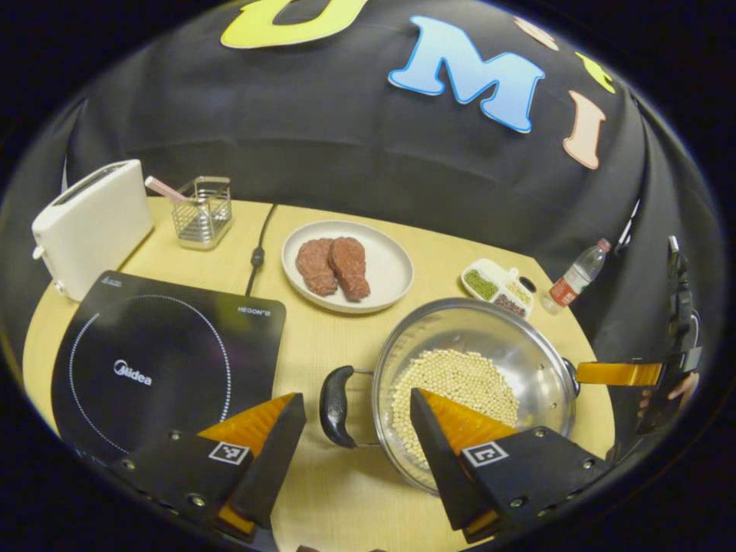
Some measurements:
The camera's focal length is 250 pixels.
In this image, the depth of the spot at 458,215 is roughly 24 in.
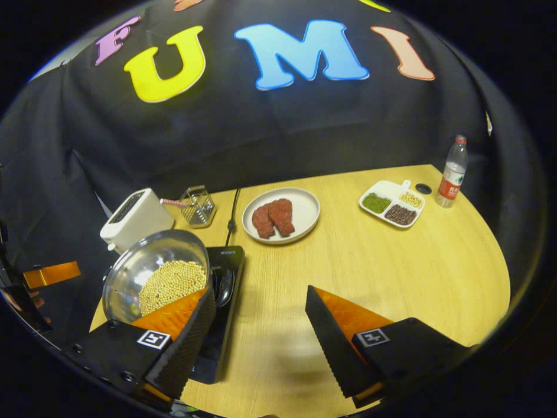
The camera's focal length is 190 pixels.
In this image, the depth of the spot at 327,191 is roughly 22 in.
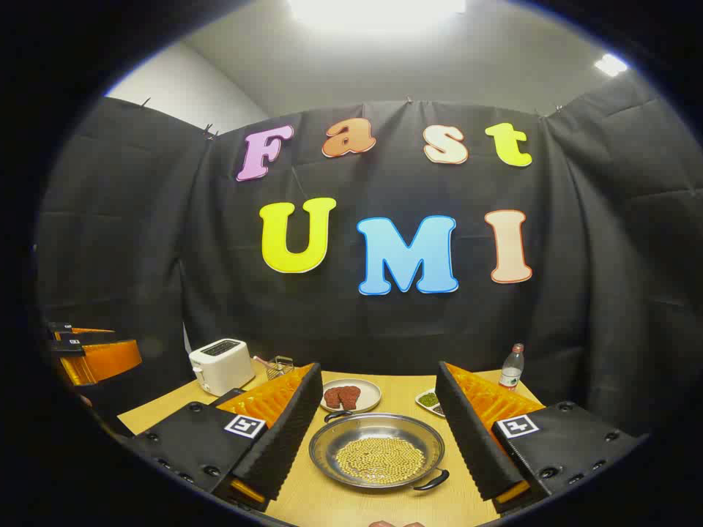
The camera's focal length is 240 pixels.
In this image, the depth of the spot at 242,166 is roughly 38 in.
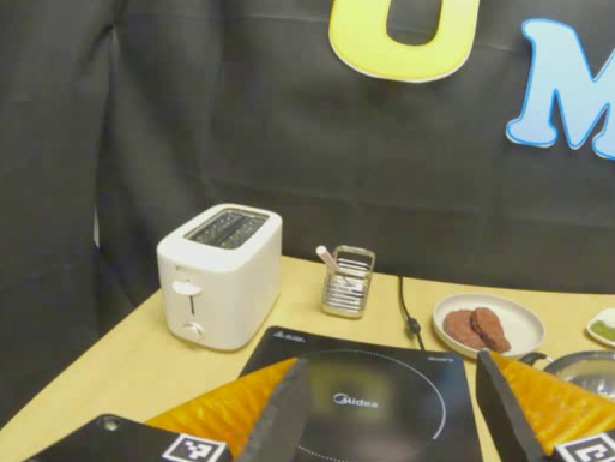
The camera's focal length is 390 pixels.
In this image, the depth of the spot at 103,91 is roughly 31 in.
